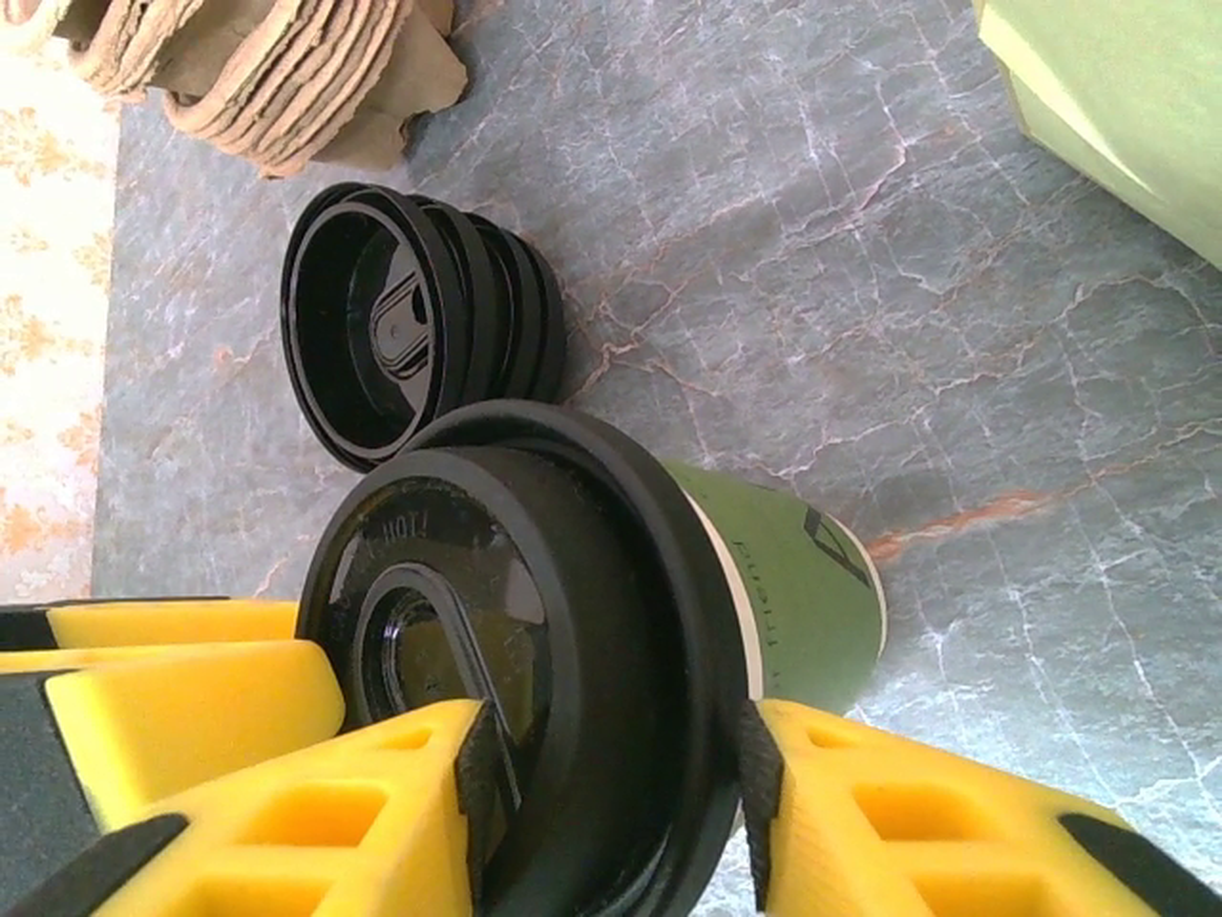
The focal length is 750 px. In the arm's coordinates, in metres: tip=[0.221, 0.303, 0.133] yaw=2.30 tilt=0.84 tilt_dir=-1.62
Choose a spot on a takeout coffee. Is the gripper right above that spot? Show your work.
Takeout coffee: pixel (556, 614)
Spot straight below the gripper: (621, 733)
Offset right in the picture ≈ -0.005 m
Offset up in the picture ≈ 0.015 m
Picture right, in the arm's axes = (cos(yaw), sin(yaw)) = (cos(2.30), sin(2.30)) = (-0.666, 0.746)
Picture up, in the arm's axes = (-sin(yaw), cos(yaw)) = (-0.746, -0.666)
Move = offset right × picture right + offset up × picture up = -0.005 × (-0.666, 0.746) + 0.015 × (-0.746, -0.666) = (-0.008, -0.014) m
Target = tip + move = (0.221, 0.303) + (-0.008, -0.014) = (0.213, 0.289) m
Distance to move = √((-0.008)² + (-0.014)²) = 0.016 m
Lined up (within 0.02 m)? 0.016 < 0.02, so yes
